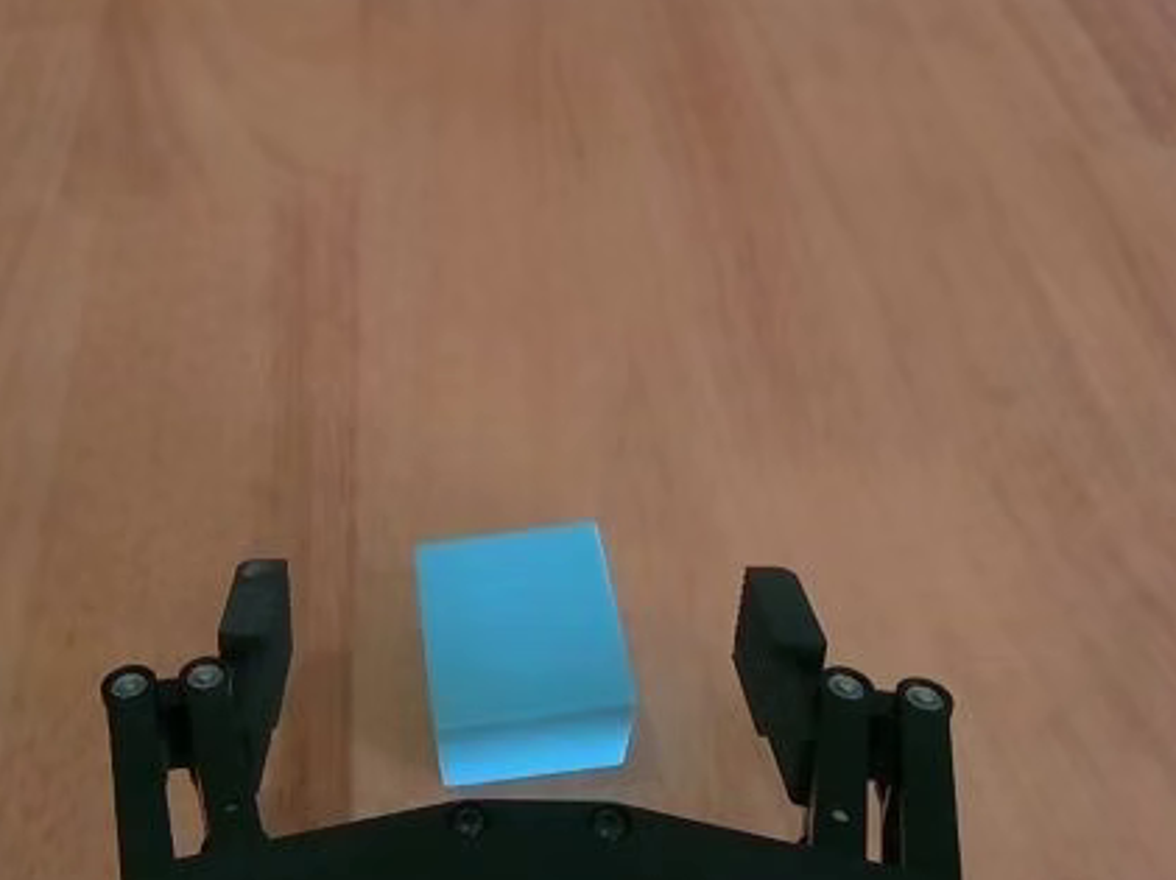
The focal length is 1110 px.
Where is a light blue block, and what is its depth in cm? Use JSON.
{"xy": [529, 663], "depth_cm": 16.4}
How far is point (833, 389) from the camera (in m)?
0.23
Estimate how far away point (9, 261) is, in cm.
26.2
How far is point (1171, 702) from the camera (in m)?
0.18
